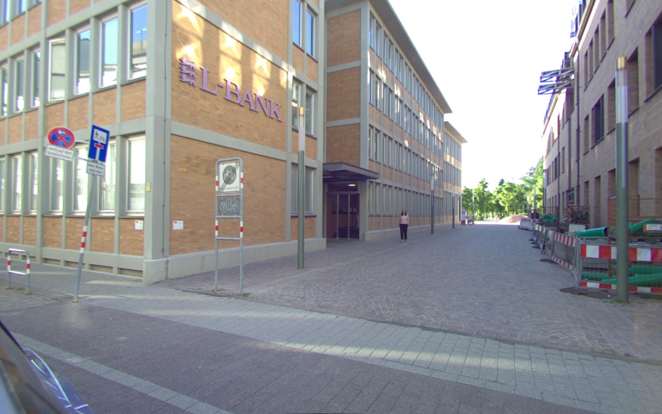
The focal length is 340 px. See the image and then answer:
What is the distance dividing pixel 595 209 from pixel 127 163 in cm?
2151

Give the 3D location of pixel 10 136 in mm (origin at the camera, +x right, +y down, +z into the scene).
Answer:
(-10465, -2241, 11421)

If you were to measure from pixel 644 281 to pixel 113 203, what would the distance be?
11834 millimetres

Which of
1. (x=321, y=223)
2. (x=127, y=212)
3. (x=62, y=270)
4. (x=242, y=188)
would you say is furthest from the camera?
(x=321, y=223)

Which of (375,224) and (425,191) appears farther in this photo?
(425,191)

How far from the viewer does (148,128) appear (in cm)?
782

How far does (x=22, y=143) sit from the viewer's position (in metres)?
10.8

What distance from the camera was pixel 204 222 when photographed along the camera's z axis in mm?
9240

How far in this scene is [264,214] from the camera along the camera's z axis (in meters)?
11.5

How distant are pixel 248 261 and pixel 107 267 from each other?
3600 mm

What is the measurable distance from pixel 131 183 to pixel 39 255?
4.42 meters

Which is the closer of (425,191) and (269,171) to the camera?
(269,171)

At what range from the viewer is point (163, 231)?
26.3 feet

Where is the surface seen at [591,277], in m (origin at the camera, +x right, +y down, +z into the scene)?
(6.52, 1.70, 8.45)

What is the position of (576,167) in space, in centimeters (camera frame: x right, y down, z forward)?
(1721, -255, 2361)

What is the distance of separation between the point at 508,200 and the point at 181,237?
79.7m

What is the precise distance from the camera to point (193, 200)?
8.91m

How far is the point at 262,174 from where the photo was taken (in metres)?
11.4

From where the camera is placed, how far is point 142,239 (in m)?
8.00

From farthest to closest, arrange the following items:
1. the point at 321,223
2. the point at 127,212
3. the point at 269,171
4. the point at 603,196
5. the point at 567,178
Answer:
1. the point at 567,178
2. the point at 603,196
3. the point at 321,223
4. the point at 269,171
5. the point at 127,212

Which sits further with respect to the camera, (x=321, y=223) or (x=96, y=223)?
(x=321, y=223)

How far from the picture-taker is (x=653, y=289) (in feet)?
21.2

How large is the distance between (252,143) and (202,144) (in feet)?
6.84
